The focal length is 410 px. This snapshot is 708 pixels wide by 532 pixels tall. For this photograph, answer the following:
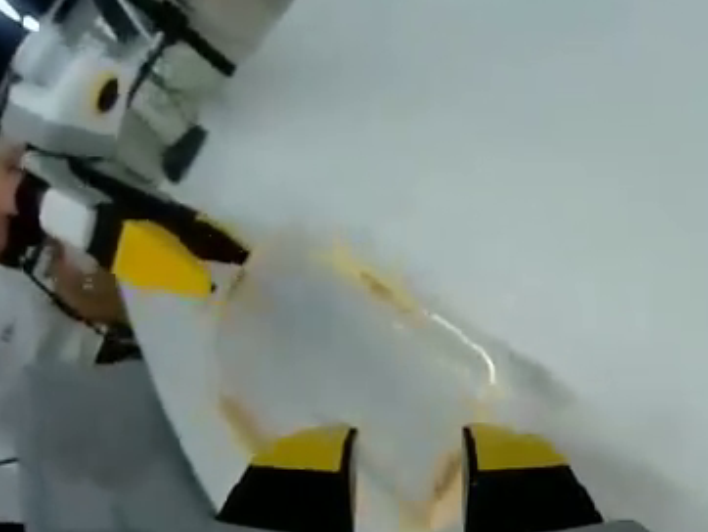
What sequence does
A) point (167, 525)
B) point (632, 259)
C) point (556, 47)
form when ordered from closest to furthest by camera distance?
point (632, 259)
point (556, 47)
point (167, 525)

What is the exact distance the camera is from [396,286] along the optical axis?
0.279 metres

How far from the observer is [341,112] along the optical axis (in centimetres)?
40.0

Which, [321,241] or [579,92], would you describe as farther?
[321,241]

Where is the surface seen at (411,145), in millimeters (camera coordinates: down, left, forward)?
(-97, -45, 321)

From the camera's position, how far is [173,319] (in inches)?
17.91

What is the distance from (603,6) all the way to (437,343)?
30.6 centimetres

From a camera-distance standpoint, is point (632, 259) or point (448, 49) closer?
point (632, 259)

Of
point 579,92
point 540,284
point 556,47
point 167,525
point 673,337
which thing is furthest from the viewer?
point 167,525

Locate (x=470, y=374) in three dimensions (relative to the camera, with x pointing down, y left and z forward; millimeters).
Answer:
(63, -65, 225)

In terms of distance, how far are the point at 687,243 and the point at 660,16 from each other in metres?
0.199

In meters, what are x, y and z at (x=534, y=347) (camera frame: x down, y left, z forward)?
(0.046, -0.097, 0.207)

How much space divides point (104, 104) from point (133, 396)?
0.343 meters

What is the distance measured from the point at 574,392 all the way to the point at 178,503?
351 millimetres

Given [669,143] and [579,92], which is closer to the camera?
[669,143]

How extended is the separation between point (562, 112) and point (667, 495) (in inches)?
9.78

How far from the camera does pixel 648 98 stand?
0.205m

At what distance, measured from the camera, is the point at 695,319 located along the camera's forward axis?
6.08 inches

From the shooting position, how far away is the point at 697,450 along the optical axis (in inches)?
5.20

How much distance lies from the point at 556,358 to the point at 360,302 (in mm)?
142

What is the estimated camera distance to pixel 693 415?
5.51 inches

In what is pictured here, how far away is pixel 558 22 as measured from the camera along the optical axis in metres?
0.274

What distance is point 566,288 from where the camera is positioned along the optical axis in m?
0.207
